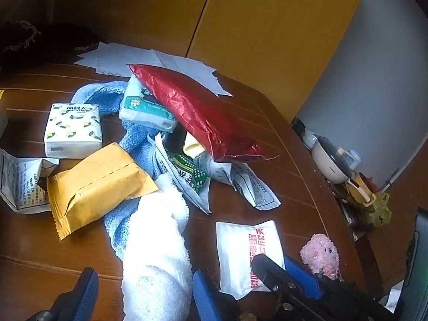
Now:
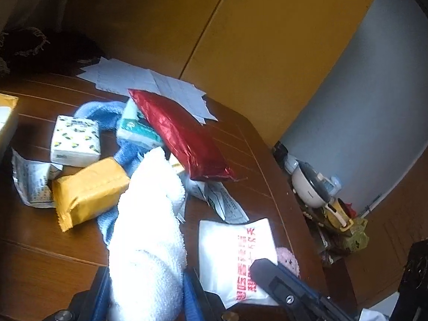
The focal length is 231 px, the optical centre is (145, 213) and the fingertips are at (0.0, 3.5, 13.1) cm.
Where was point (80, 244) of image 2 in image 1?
[83, 253]
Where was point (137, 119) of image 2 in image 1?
[142, 96]
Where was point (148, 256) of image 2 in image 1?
[157, 271]
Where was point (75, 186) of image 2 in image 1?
[73, 182]
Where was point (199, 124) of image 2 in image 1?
[216, 98]
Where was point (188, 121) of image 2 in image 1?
[203, 94]
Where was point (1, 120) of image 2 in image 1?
out of view
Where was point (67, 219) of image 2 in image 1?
[65, 223]
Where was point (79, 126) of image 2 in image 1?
[76, 112]
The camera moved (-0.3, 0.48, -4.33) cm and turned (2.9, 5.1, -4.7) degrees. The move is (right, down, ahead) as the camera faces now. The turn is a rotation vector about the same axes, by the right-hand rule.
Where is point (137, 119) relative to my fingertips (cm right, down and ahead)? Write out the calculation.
Match in image 1: (142, 96)
Lens distortion: too large to triangulate
Depth by eye ≈ 25.6 cm
Right of the camera ≈ -0.9 cm
Down from the camera ≈ -11.0 cm
Offset = (right, down, depth) - fingertips = (-0.9, -11.0, 25.6) - (0.0, 3.5, 13.1) = (-0.9, -14.5, 12.5) cm
If I closed now, would that point be between the fingertips? no
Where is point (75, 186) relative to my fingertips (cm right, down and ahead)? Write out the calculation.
Match in image 1: (73, 182)
Lens distortion: small
With the camera's turn undone = (73, 182) rotated by (-2.9, -5.1, 4.7) degrees = (53, 186)
Shift in x = 53 - 75 = -22 px
Pixels from centre = 53 - 145 = -92 px
Depth = (focal length * move right - pixels from centre * move ahead) / shift = (231 * (-0.3) - (-92) * (-4.33)) / (-22) = (-69.3 - 398.36) / (-22) = -467.66 / (-22) = 21.3 cm
Right of the camera ≈ -6.7 cm
Down from the camera ≈ -2.5 cm
Offset = (right, down, depth) - fingertips = (-6.7, -2.5, 21.3) - (0.0, 3.5, 13.1) = (-6.7, -6.0, 8.2) cm
If I closed now, would that point be between the fingertips? no
